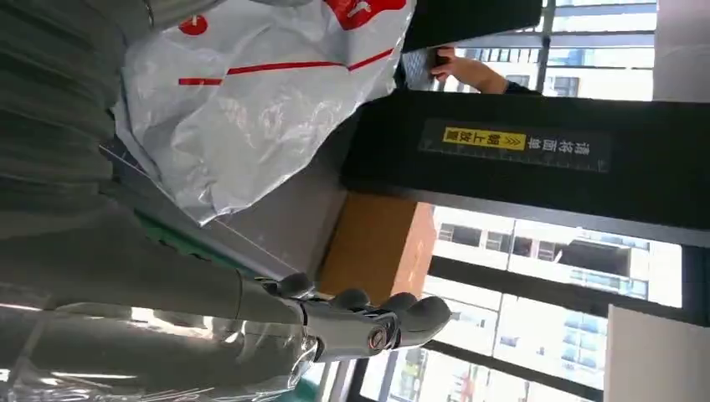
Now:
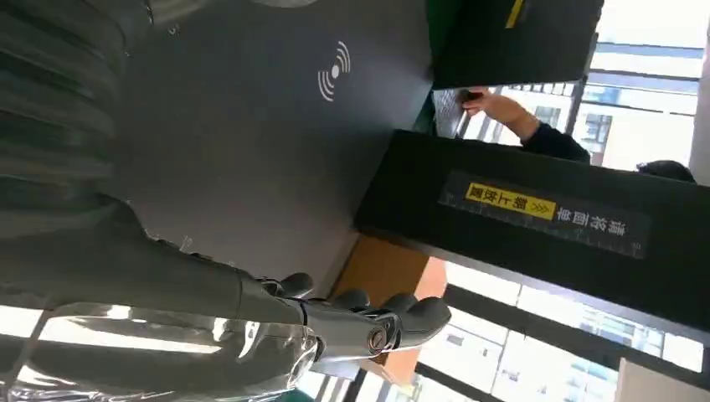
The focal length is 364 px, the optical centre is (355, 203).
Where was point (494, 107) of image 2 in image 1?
[462, 71]
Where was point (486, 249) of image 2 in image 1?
[466, 184]
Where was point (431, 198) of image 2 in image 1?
[411, 146]
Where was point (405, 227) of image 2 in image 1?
[390, 176]
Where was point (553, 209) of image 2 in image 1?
[524, 141]
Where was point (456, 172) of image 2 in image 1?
[432, 119]
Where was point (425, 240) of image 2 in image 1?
[411, 185]
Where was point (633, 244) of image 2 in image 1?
[598, 161]
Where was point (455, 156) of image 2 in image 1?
[429, 104]
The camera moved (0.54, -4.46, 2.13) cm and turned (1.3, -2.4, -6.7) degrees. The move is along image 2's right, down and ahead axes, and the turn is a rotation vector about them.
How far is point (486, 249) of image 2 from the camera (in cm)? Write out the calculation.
Same point in image 1: (466, 184)
Lens distortion: small
With the camera's turn undone = (466, 184) rotated by (-1.3, 2.4, 6.7) degrees = (484, 206)
Shift in y = 206 - 249 = -43 px
Pixels from centre = 206 - 203 = 3 px
Depth = (focal length · move down - pixels from centre · move ahead) / shift = (364 · (-4.46) - 3 · 2.13) / (-43) = (-1623.44 - 6.39) / (-43) = -1629.83 / (-43) = 37.9 cm
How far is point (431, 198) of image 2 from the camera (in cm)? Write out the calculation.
Same point in image 1: (411, 146)
Lens distortion: small
With the camera's turn undone = (411, 146) rotated by (-1.3, 2.4, 6.7) degrees = (432, 162)
Shift in y = 162 - 198 = -36 px
Pixels from centre = 162 - 203 = -41 px
Depth = (focal length · move down - pixels from centre · move ahead) / shift = (364 · (-4.46) - (-41) · 2.13) / (-36) = (-1623.44 - (-87.33)) / (-36) = -1536.11 / (-36) = 42.7 cm
